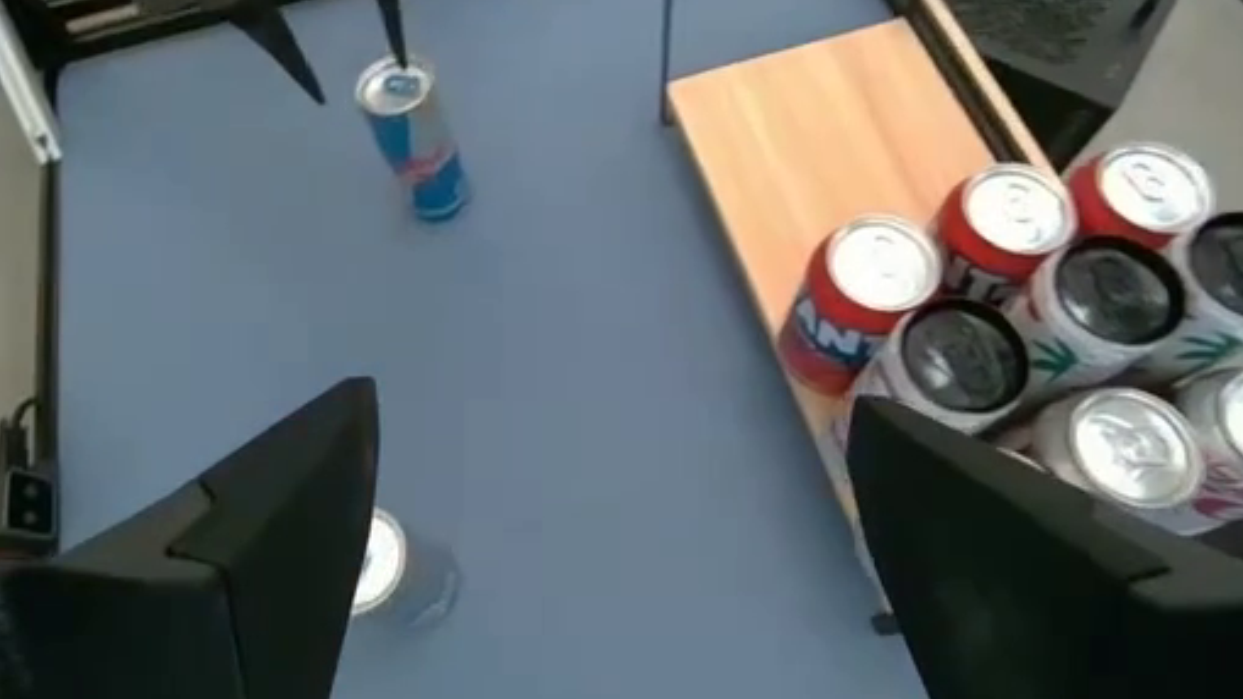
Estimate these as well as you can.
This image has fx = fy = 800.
Not the length, the width: how wide is the blue can near x=399, y=101?
A) 5 cm
B) 3 cm
A

Camera distance of the blue can near x=399, y=101?
A) 104 cm
B) 209 cm
C) 52 cm
C

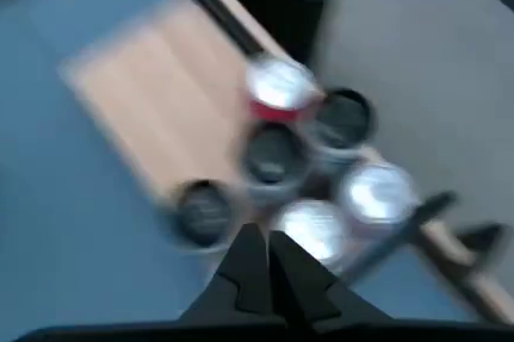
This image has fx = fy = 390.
Not the length, the width: how wide is the red can near x=282, y=87?
A) 6 cm
B) 3 cm
A

Camera distance of the red can near x=282, y=87?
A) 17 cm
B) 33 cm
B

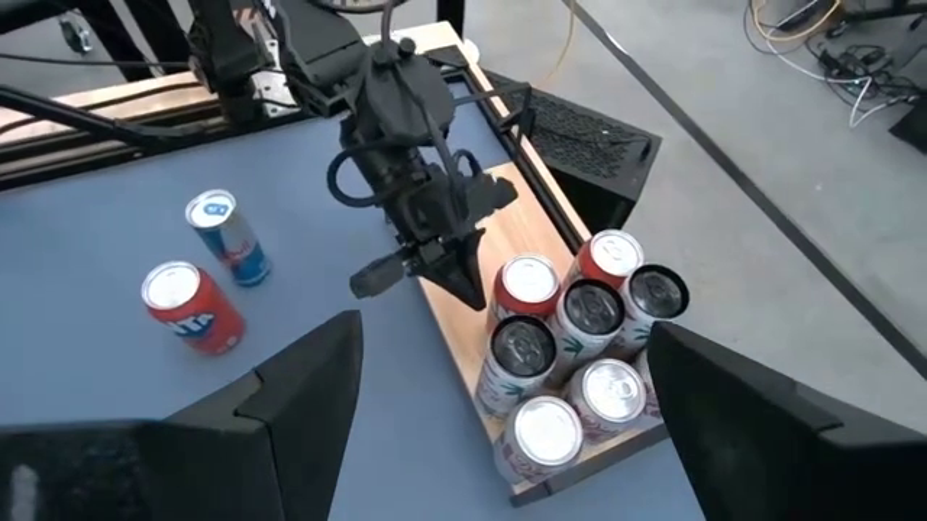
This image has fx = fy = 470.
Camera distance of the red strawberry can near x=526, y=287?
A) 43 cm
B) 86 cm
C) 175 cm
A

